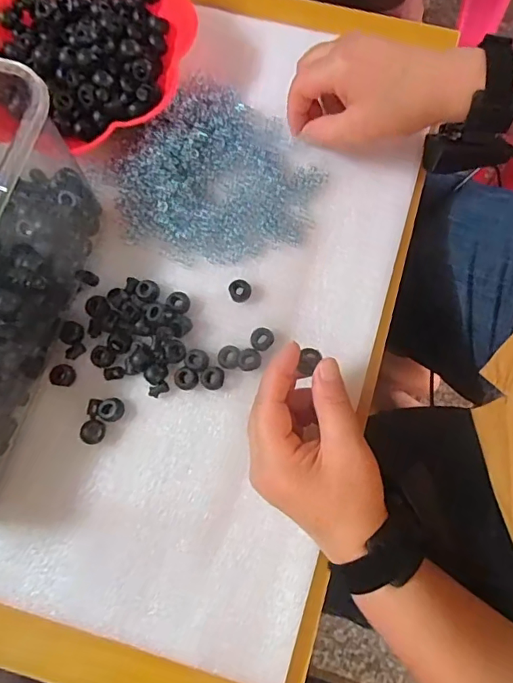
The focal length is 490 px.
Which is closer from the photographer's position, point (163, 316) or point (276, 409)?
point (276, 409)

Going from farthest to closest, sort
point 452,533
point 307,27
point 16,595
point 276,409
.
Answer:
point 307,27 → point 16,595 → point 452,533 → point 276,409

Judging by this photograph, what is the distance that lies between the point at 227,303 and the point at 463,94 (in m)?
0.24

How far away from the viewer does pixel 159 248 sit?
1.367 feet

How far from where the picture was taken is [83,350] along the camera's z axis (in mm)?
413

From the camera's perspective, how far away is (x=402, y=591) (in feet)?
0.98

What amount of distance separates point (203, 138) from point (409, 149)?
0.17m

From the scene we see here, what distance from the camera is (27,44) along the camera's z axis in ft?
1.47

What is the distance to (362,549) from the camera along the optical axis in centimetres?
30.3

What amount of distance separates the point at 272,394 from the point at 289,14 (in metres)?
0.36

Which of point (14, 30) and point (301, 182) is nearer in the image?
point (301, 182)

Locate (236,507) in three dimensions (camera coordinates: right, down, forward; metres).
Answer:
(-0.012, 0.121, 0.370)

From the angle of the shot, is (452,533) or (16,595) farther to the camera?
(16,595)

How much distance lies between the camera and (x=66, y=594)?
380 mm

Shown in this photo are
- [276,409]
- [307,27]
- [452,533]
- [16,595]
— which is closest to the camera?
[276,409]

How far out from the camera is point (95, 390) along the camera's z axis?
1.325ft

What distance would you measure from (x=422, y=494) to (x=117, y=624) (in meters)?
0.23

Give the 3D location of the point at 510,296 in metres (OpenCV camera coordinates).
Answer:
(0.223, -0.040, 0.404)

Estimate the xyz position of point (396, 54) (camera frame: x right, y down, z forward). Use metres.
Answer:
(0.104, -0.212, 0.347)

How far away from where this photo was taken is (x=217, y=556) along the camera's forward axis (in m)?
0.36

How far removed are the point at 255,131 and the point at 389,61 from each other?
0.407ft

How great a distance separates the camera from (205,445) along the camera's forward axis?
385mm

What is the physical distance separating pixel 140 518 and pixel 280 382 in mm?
157
